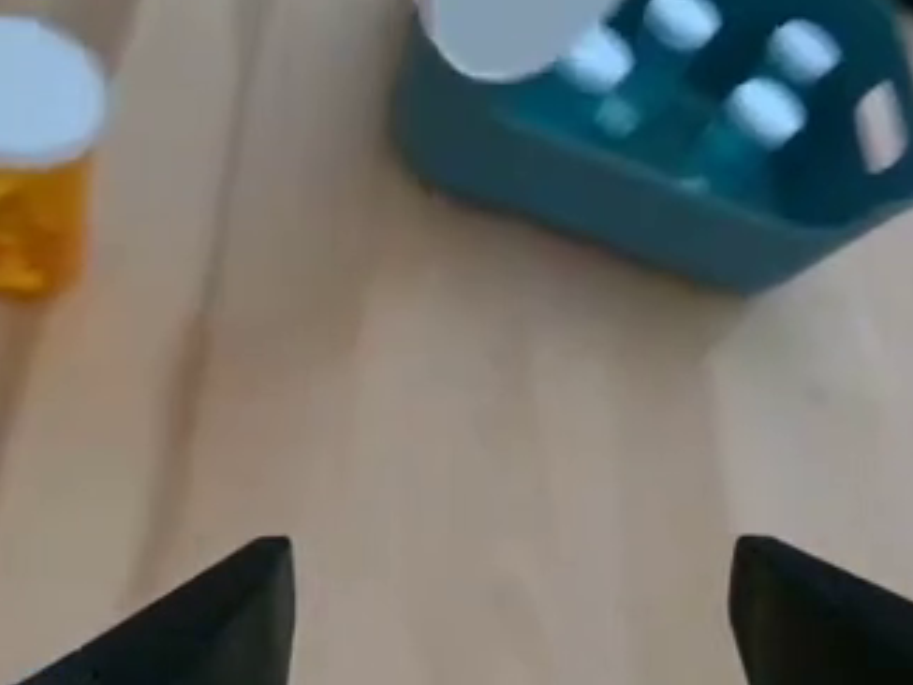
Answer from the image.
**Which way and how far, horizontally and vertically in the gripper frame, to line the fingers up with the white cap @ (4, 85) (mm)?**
left by 112; up by 54

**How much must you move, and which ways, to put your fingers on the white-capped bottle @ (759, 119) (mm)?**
right by 113; up by 41; forward by 255

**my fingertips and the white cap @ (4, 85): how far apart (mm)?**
185

